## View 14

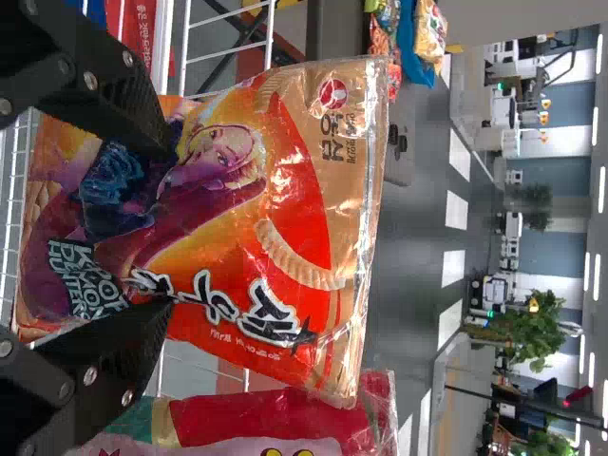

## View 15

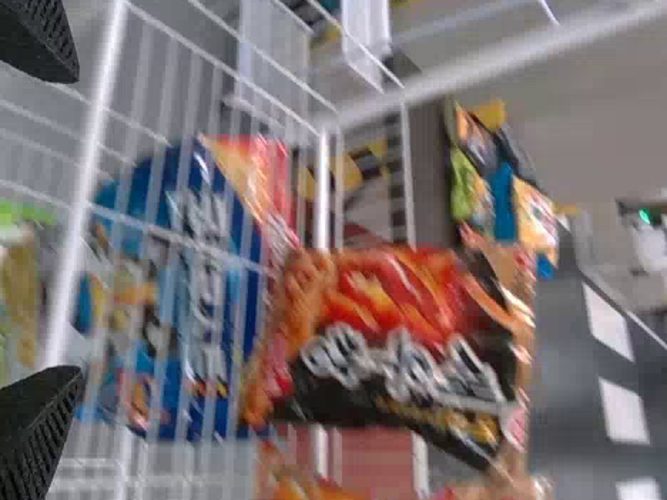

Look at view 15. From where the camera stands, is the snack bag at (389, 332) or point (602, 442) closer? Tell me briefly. the snack bag at (389, 332)
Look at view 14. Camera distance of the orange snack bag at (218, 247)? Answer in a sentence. It's about 155 millimeters away.
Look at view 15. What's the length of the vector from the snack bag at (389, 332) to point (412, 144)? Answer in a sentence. I get 878 millimeters.
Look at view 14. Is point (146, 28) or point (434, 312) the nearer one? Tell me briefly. Point (146, 28), by the look of it.
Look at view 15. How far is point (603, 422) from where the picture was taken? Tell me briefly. Around 5190 millimeters.
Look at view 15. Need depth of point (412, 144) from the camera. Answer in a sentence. I'd say 1221 millimeters.
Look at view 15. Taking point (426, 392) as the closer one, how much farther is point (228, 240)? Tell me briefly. Roughly 107 millimeters.
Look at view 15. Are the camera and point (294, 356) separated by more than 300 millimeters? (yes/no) yes
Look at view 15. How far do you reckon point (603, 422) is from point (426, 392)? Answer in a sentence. It comes to 5540 millimeters.
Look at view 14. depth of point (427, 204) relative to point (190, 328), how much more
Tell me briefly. Something like 4437 millimeters.
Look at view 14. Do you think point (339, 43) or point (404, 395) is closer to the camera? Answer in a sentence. Pretty sure it's point (339, 43).
